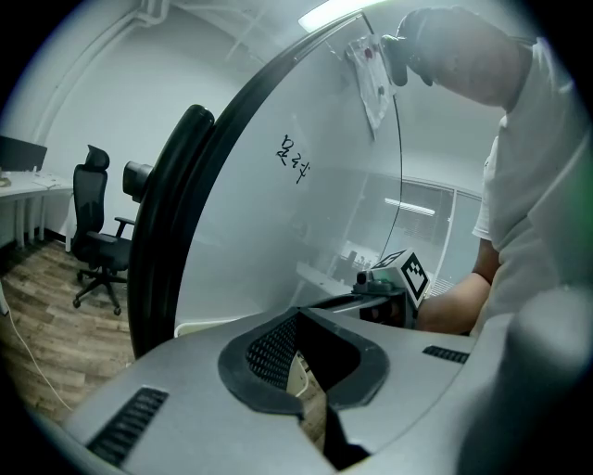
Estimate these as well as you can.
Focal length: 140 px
Query: whats closer to the camera the spot at (238, 132) or the spot at (339, 227)
Result: spot at (238, 132)
Query: Is it the spot at (333, 232) or the spot at (402, 318) that's farther from the camera?
Result: spot at (333, 232)
Query: What depth does the camera see the spot at (177, 189) at in centimetres? Just the number.
Result: 6.7
